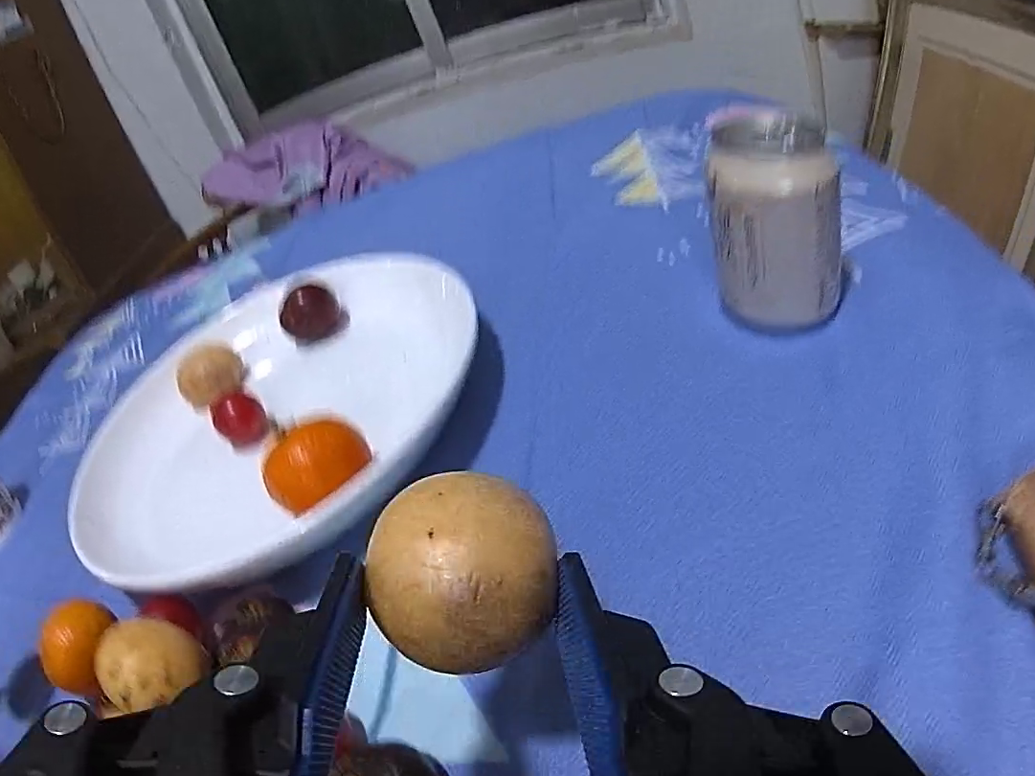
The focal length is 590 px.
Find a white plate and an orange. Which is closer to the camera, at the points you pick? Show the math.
White plate: at (168, 509), depth ≈ 30.0 cm
Orange: at (316, 456), depth ≈ 22.5 cm
Comparison: 22.5 < 30.0
Closer to the camera: orange
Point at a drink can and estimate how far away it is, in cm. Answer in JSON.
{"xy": [774, 175], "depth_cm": 20.0}
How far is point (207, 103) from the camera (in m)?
1.25
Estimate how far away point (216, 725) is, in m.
0.06
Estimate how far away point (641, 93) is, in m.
1.16
